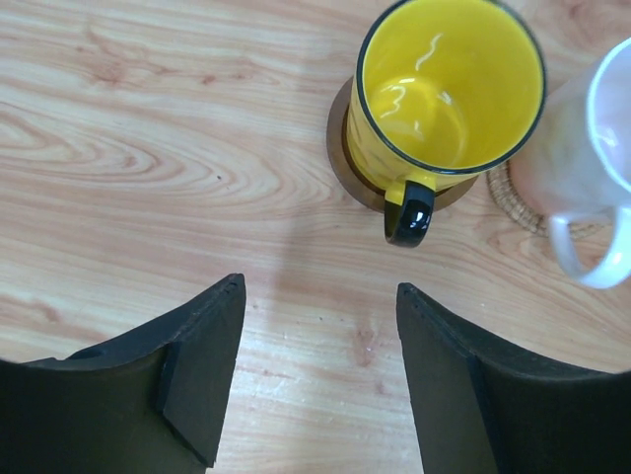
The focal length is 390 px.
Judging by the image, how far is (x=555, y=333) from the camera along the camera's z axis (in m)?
0.263

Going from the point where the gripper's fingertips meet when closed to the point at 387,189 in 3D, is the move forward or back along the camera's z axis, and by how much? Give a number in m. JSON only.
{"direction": "forward", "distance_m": 0.082}

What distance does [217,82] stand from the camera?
0.877ft

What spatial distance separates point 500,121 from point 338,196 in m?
0.109

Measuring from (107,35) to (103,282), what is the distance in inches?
6.80

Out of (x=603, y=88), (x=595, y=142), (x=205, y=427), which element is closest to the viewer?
(x=205, y=427)

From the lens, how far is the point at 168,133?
0.264 meters

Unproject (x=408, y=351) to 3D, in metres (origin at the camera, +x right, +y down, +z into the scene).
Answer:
(0.029, 0.037, 0.129)

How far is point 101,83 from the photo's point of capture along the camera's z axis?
10.42 inches

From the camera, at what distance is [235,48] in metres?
0.269

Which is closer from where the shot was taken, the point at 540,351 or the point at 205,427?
the point at 205,427

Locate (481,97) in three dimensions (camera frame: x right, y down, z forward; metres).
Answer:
(0.092, -0.083, 0.220)

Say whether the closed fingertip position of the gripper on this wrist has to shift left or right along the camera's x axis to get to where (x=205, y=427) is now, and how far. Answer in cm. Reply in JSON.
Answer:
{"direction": "left", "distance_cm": 3.1}

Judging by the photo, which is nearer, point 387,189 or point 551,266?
point 387,189

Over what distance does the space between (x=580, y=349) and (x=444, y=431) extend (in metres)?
0.229

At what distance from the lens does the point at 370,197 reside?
255 millimetres

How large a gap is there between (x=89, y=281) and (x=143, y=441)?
22.3cm

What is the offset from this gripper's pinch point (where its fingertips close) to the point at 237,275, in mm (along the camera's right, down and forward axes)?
(-32, -5, 0)

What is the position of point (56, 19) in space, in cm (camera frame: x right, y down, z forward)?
(-18.6, -15.5, 26.7)

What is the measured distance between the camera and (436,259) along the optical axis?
0.866 ft

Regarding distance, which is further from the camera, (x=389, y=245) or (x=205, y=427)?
(x=389, y=245)

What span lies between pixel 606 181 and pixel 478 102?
82mm

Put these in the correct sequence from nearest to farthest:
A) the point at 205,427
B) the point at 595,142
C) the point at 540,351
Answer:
1. the point at 205,427
2. the point at 595,142
3. the point at 540,351

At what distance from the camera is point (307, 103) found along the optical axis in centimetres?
26.8

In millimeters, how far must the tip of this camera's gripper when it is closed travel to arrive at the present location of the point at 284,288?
114

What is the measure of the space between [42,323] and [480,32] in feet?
1.030

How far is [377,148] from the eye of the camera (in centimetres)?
18.5
